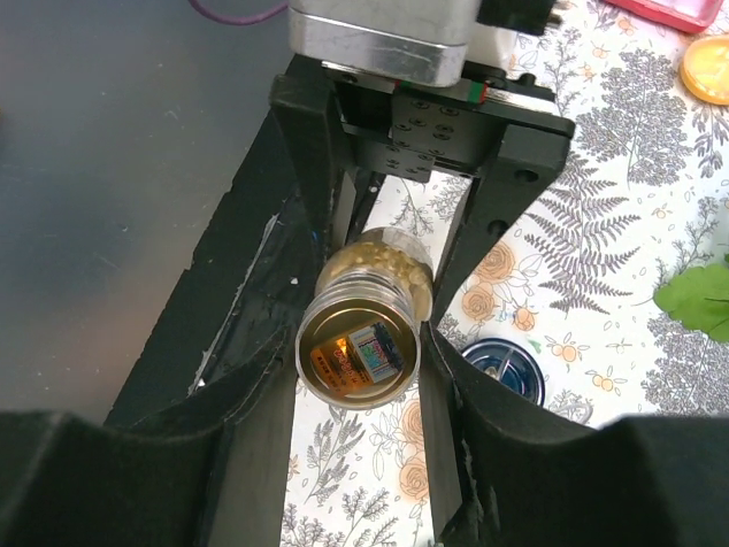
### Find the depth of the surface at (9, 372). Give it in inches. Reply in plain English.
Along the camera's viewing axis, the surface at (9, 372) is 14.7 in out.

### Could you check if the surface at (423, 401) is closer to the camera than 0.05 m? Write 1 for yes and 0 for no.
0

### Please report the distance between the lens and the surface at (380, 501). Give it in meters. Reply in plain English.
The camera is separated from the surface at (380, 501) by 0.333 m.

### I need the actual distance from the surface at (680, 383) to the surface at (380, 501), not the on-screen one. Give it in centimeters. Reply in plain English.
Measured in 3D, the distance from the surface at (680, 383) to the surface at (380, 501) is 25.3 cm.

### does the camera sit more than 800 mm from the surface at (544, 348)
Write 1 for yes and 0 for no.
0

